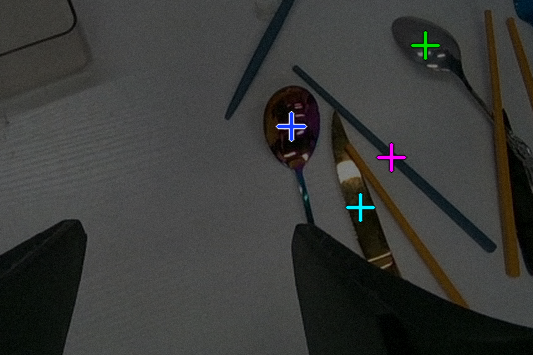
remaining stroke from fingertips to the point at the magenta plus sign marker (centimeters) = 14.2
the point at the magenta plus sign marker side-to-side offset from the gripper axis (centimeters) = right by 13.3
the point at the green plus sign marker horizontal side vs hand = right
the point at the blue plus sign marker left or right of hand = right
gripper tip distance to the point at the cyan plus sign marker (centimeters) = 21.0
